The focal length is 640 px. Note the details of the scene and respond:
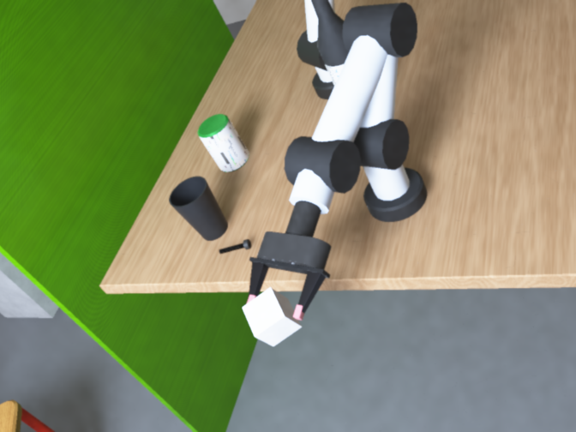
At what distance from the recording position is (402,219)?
3.554 ft

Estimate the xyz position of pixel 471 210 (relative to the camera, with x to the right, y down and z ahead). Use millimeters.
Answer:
(296, -9, 1043)

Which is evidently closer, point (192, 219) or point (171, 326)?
point (192, 219)

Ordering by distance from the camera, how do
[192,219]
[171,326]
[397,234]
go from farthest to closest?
[171,326], [192,219], [397,234]

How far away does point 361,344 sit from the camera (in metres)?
1.949

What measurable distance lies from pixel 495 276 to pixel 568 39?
22.22 inches

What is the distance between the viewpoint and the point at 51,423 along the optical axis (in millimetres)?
2248

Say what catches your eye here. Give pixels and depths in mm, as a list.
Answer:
- can [223,142]: 1341 mm
- cup [200,209]: 1195 mm
- bolt [239,246]: 1196 mm
- cube [271,317]: 879 mm

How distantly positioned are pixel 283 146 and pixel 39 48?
1.932ft

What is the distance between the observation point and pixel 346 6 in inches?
67.07

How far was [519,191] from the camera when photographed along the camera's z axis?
1029mm

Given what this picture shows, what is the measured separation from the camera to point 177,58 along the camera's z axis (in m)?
1.848

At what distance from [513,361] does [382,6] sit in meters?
1.120

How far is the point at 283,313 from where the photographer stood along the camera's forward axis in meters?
0.874

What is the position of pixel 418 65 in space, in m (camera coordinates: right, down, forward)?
(0.279, -0.322, 1.381)

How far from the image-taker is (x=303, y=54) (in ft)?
4.567

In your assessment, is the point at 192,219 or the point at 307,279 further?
the point at 192,219

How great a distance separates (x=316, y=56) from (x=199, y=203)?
41.9 centimetres
